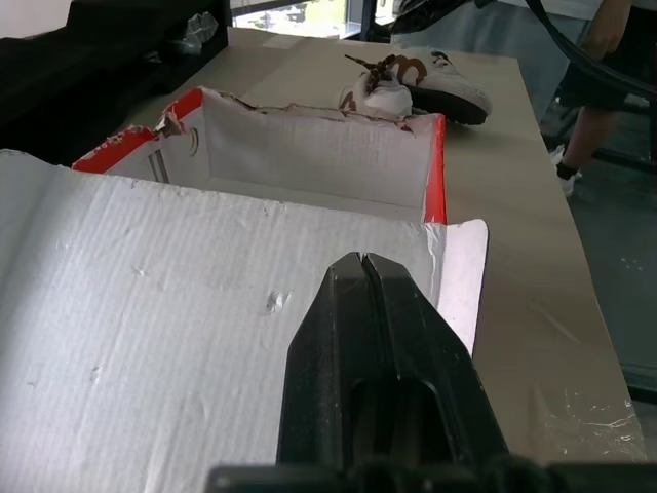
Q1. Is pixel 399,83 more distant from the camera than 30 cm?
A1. yep

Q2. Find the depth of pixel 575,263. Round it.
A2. 27 cm

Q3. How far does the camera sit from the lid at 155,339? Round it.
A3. 12 cm

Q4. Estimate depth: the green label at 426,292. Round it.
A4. I can't spot any green label.

